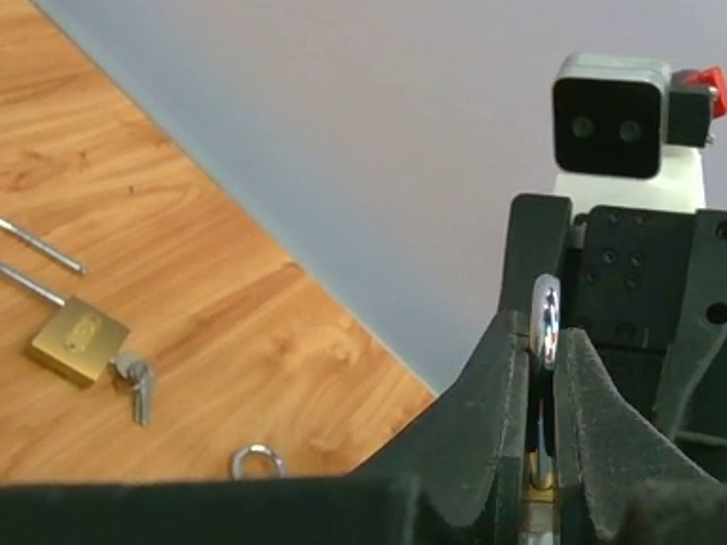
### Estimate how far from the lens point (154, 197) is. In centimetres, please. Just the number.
74.7

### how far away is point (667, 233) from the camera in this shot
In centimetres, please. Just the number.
26.8

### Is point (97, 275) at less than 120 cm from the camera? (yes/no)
yes

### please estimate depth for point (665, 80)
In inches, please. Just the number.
10.9

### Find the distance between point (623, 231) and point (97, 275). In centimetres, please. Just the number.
47.0

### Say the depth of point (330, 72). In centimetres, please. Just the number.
80.9

